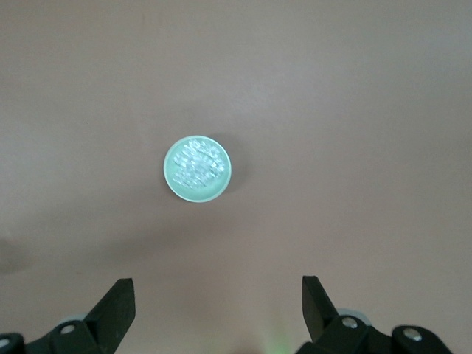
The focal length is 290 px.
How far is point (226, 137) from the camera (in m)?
0.628
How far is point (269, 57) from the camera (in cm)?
60.6
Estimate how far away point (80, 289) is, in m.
0.664
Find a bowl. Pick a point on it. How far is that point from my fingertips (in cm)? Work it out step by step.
Where the fingertips would meet: at (219, 282), depth ≈ 16.4 cm
Bowl: at (172, 185), depth ≈ 59.8 cm
Ahead = object depth - fingertip depth = 59.8 - 16.4 = 43.4 cm
Right of the fingertips ≈ -12.7 cm
Down from the fingertips ≈ -4.4 cm
Total distance = sqrt(ahead^2 + right^2 + down^2) = sqrt(43.4^2 + (-12.7)^2 + (-4.4)^2) = 45.4 cm
